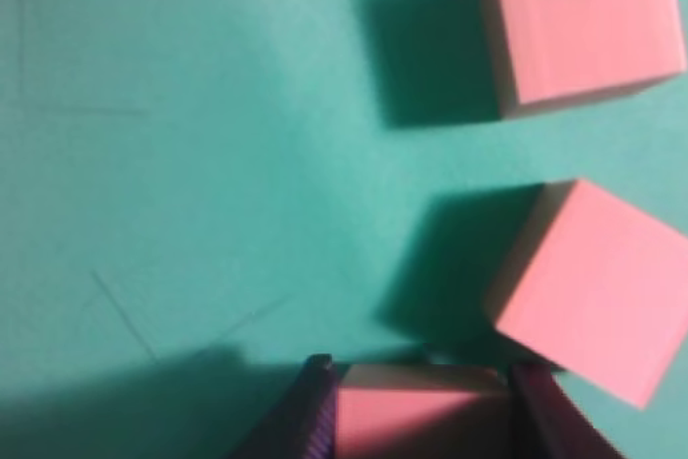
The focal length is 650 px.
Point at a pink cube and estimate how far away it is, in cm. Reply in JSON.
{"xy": [602, 288], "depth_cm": 11.6}
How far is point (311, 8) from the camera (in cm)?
14.1
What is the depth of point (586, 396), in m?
0.146
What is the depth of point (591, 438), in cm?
9.0
